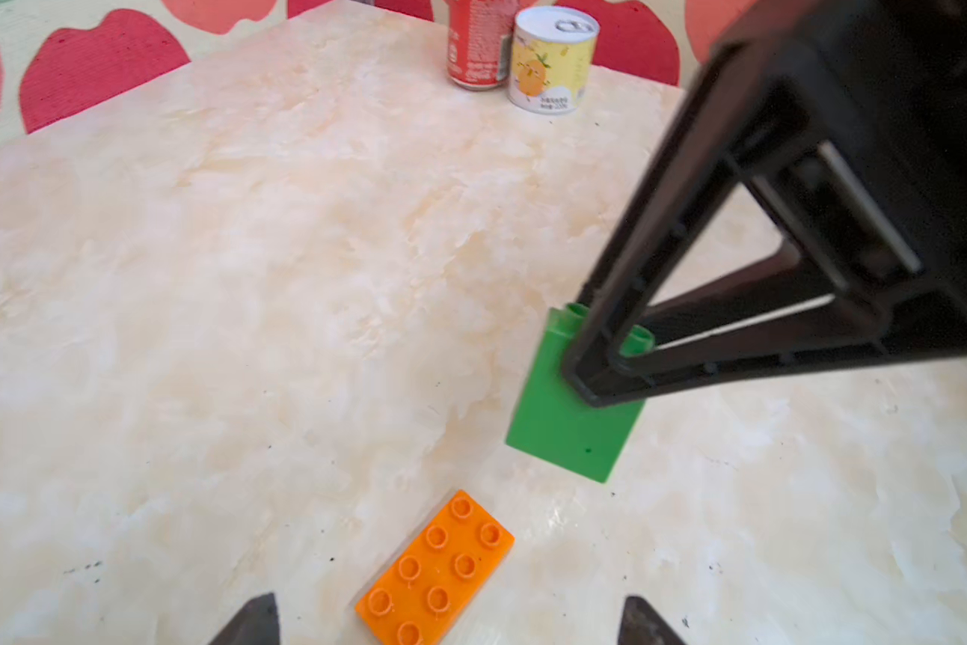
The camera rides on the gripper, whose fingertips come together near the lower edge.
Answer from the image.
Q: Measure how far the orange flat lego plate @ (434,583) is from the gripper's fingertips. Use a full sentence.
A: The orange flat lego plate @ (434,583) sits 0.116 meters from the gripper's fingertips.
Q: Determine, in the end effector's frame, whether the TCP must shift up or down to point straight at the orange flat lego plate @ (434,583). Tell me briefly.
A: Go down.
